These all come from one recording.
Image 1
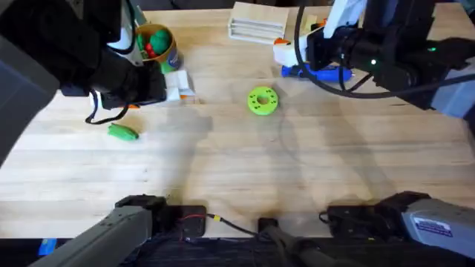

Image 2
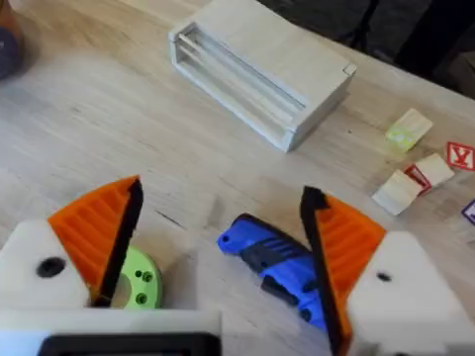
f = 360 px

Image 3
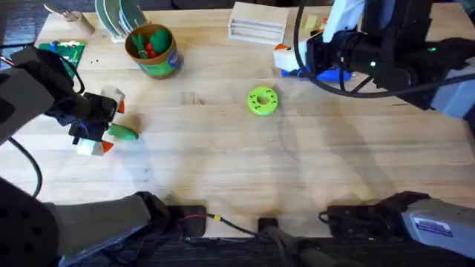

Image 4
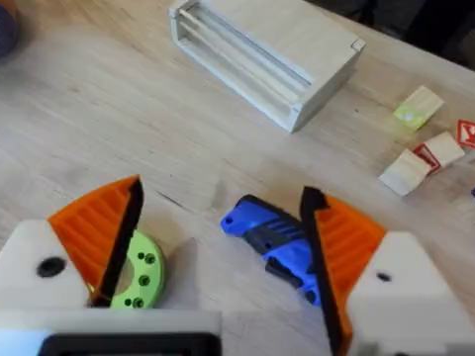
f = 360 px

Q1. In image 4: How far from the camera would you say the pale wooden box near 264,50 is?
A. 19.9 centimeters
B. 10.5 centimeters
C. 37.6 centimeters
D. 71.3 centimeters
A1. C

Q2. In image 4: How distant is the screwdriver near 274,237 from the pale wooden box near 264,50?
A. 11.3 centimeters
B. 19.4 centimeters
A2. B

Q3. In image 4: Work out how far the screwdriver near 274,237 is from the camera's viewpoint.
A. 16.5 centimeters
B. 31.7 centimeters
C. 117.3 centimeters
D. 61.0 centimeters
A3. B

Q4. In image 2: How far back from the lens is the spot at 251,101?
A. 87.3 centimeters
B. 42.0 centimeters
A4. B

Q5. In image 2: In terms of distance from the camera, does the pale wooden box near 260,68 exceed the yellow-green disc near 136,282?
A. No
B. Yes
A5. B

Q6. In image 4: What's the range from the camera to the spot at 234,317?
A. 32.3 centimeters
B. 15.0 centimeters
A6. A

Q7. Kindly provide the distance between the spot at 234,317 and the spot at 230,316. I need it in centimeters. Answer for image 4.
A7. 0.4 centimeters

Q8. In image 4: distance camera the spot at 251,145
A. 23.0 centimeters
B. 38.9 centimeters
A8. B

